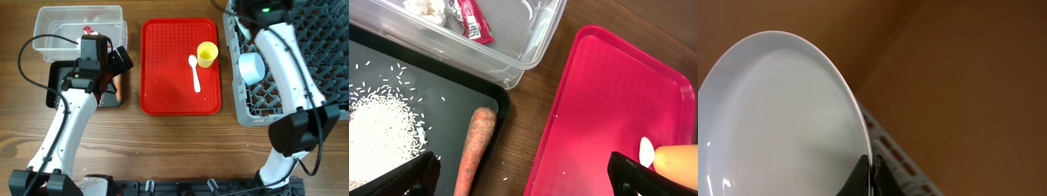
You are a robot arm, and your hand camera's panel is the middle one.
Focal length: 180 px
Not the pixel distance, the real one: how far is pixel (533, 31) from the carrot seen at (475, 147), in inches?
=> About 8.4 inches.
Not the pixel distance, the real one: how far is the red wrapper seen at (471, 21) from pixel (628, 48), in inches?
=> About 11.9 inches.
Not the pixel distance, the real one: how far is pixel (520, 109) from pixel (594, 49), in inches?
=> About 7.6 inches.
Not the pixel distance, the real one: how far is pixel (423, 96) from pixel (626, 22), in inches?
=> About 16.5 inches.
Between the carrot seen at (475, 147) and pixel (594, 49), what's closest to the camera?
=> The carrot seen at (475, 147).
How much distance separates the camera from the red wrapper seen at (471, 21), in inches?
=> About 10.5 inches.
